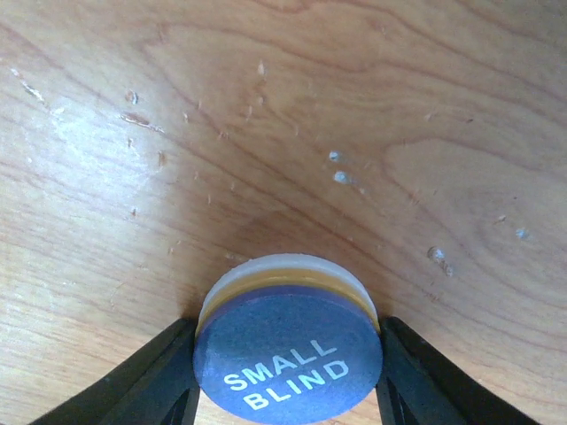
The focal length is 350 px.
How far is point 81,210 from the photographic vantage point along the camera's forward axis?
0.08 meters

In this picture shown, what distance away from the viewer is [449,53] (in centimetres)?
6.5

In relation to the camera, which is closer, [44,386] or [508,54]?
[508,54]

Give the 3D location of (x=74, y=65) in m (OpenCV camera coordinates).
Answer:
(-0.039, -0.027, 0.064)

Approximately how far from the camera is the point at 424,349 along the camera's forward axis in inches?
2.73

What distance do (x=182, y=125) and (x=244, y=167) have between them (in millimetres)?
15

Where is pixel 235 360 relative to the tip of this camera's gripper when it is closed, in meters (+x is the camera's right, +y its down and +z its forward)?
(-0.013, 0.002, -0.012)

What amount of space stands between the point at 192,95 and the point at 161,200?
24 millimetres

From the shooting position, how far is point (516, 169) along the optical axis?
0.249 ft

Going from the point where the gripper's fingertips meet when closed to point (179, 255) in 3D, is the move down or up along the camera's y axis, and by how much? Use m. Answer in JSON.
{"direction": "up", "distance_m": 0.023}

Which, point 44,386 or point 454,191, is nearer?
point 454,191

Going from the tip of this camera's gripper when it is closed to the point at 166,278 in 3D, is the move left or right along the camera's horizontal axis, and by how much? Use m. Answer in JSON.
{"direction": "left", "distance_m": 0.030}

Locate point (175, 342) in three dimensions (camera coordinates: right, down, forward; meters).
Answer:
(-0.024, 0.028, 0.075)

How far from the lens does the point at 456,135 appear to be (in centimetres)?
7.2

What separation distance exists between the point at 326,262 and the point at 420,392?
3.4 cm

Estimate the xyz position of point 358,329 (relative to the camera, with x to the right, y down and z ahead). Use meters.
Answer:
(0.017, 0.027, 0.080)

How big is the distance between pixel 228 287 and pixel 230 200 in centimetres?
2.1

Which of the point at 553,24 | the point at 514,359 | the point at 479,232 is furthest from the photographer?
the point at 514,359

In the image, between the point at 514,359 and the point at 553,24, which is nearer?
the point at 553,24

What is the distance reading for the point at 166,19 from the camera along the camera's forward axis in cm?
6.1

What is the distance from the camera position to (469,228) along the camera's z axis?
8.3 cm

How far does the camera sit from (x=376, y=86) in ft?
0.22

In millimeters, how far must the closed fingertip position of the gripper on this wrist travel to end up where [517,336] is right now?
67

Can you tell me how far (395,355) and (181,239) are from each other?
0.180 ft

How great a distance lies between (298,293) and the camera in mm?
76

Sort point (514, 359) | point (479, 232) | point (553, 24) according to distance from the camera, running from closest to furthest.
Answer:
point (553, 24) → point (479, 232) → point (514, 359)

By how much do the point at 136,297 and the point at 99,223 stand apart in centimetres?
2.3
